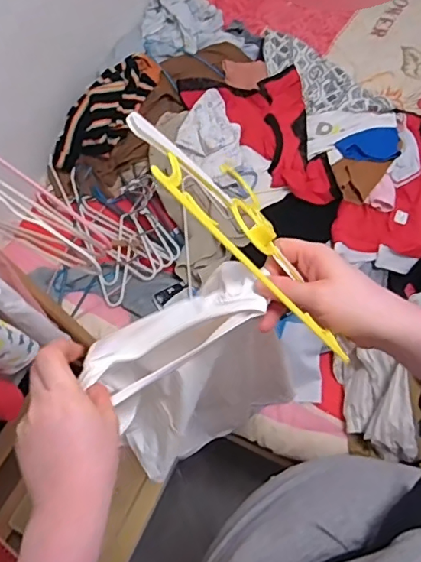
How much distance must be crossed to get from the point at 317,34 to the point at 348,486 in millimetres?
1350

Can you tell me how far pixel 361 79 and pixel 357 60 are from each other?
74 millimetres

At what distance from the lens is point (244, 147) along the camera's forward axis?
3.671ft

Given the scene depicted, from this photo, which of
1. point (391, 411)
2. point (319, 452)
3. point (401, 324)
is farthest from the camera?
point (319, 452)

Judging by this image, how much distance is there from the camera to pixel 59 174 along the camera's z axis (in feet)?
3.813

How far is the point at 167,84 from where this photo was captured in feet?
3.820

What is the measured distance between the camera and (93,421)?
412mm

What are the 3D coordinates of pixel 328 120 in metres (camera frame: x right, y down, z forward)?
(0.281, -0.384, 1.144)

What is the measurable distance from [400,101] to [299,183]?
1.663 ft

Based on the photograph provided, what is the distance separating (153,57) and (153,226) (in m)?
0.434

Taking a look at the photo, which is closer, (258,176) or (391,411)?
(391,411)

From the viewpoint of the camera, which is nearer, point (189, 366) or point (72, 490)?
point (72, 490)

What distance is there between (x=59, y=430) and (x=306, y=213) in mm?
771

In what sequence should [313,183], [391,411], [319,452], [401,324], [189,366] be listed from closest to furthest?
[401,324]
[189,366]
[391,411]
[319,452]
[313,183]

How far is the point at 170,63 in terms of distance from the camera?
1.185 meters

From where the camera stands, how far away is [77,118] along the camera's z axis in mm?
1149

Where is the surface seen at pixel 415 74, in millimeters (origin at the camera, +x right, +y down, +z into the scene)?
(579, -583, 1316)

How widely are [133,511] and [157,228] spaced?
0.664 metres

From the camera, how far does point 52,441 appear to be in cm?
39.1

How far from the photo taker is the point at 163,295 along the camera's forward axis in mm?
1034

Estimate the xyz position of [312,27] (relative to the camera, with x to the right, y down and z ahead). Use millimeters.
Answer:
(304, -762, 1411)

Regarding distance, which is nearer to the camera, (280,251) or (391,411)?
(280,251)

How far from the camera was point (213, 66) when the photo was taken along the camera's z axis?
1.227 m
